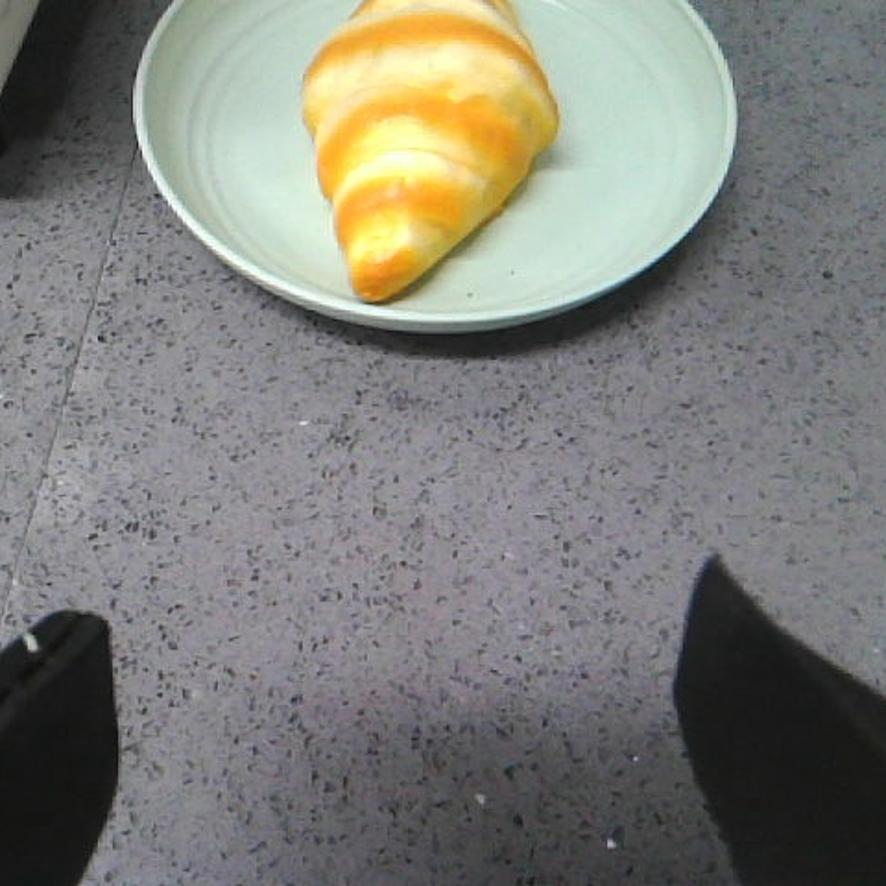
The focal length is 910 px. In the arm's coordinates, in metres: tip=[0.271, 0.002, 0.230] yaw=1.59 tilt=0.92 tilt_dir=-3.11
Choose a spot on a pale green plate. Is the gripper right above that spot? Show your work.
Pale green plate: pixel (634, 167)
Where the gripper would land: (402, 822)
Gap right in the image ≈ 0.085 m
Gap up in the image ≈ 0.203 m
Image right, in the arm's axes = (cos(yaw), sin(yaw)) = (cos(1.59), sin(1.59)) = (-0.019, 1.000)
Image up, in the arm's axes = (-sin(yaw), cos(yaw)) = (-1.000, -0.019)
Move = gap right × image right + gap up × image up = 0.085 × (-0.019, 1.000) + 0.203 × (-1.000, -0.019) = (-0.205, 0.081) m
New position = tip + move = (0.271, 0.002) + (-0.205, 0.081) = (0.066, 0.083) m
Distance to move = √((-0.205)² + 0.081²) = 0.220 m
Lined up (within 0.02 m)? 0.220 ≥ 0.02, so no
